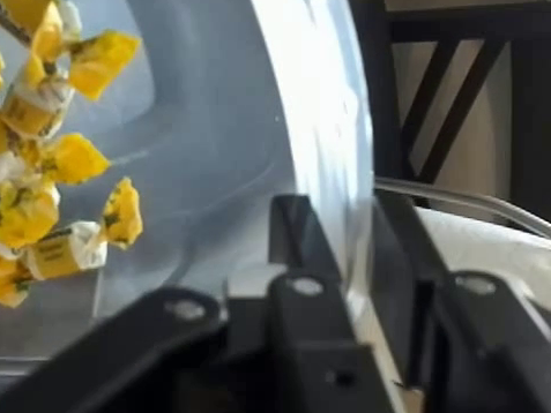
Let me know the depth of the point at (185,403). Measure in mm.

119 millimeters

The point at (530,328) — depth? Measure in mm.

119 millimeters

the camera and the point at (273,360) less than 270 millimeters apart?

yes

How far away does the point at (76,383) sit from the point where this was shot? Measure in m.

0.10 meters

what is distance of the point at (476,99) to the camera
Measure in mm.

842 millimeters

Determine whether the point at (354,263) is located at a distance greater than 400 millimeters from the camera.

no

